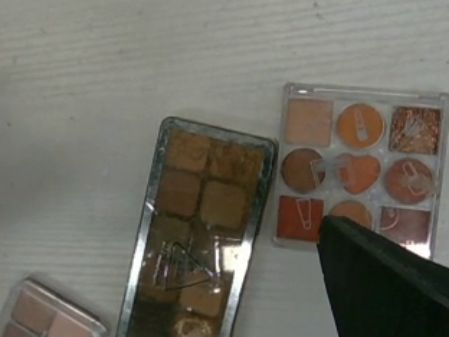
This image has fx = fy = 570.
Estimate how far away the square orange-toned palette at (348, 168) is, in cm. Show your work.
Actual size ≈ 6.4 cm
Edges: (280, 164), (442, 175)
Size in the image = √((442 - 280)² + (175 - 164)²) = 162 px
Depth = focal length × actual size / size in the image = 570 × 6.4 / 162 = 22.5 cm
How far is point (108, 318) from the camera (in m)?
0.272
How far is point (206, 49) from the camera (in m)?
0.251
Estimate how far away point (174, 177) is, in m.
0.254
